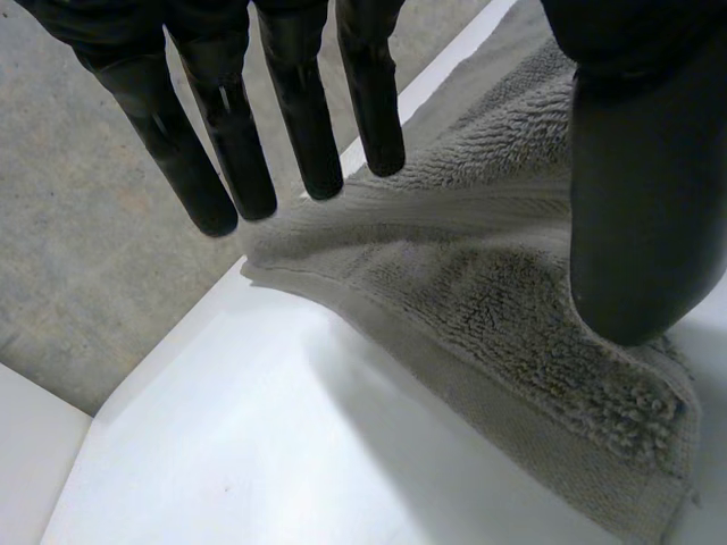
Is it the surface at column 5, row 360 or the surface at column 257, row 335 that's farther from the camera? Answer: The surface at column 5, row 360
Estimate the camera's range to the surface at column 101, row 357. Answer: 23.4 inches
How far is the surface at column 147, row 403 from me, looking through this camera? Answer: 17.7 inches
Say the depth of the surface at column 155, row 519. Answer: 10.3 inches
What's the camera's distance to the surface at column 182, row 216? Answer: 23.4 inches
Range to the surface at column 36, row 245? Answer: 21.4 inches
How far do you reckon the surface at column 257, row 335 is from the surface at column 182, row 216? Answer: 12.2 inches
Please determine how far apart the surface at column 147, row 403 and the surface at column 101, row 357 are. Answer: 7.8 inches
